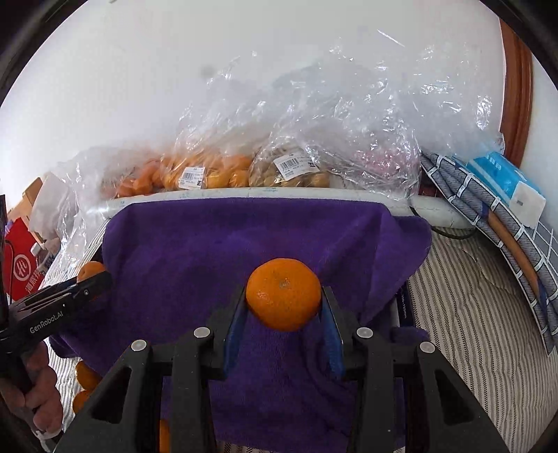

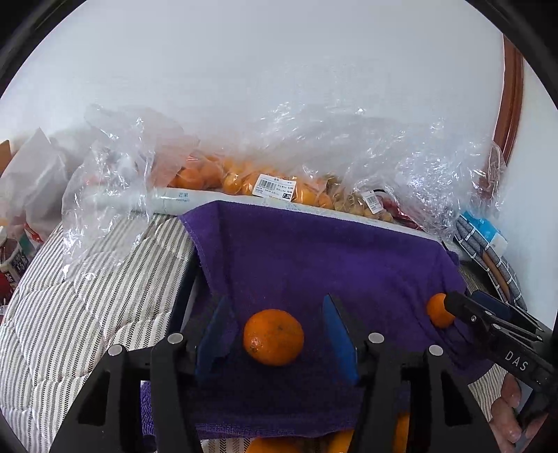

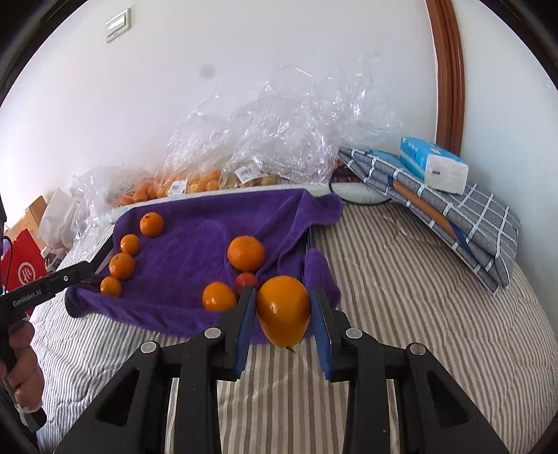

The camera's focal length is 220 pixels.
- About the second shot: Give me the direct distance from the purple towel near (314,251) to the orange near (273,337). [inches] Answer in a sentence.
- The distance is about 5 inches.
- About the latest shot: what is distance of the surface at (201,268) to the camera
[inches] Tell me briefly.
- 10 inches.
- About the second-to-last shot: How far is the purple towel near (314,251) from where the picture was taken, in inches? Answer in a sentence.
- I'd say 9 inches.
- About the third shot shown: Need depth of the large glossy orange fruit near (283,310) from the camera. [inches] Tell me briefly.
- Roughly 4 inches.
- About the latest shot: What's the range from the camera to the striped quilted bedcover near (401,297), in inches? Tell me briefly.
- Maybe 8 inches.
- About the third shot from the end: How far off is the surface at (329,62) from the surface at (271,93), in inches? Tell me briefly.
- approx 4 inches
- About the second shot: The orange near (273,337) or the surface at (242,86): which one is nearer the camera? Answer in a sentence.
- It looks like the orange near (273,337) is nearer.
